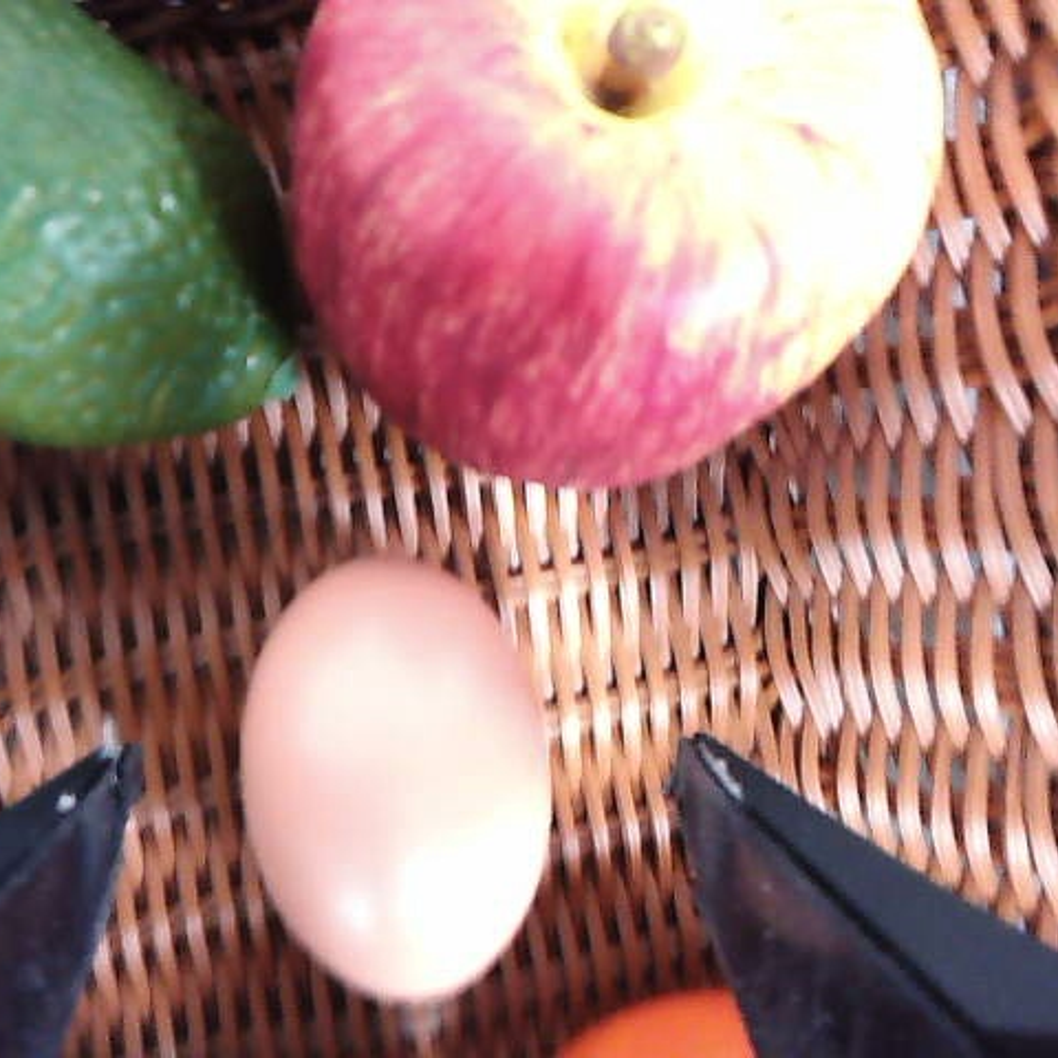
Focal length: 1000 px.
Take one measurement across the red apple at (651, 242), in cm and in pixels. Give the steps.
Actual size ≈ 6.2 cm
Edges: (296, 242), (915, 242)
Size in the image = 915 - 296 = 619 px
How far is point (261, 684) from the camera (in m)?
0.134
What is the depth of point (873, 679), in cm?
15.0
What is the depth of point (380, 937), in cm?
12.8
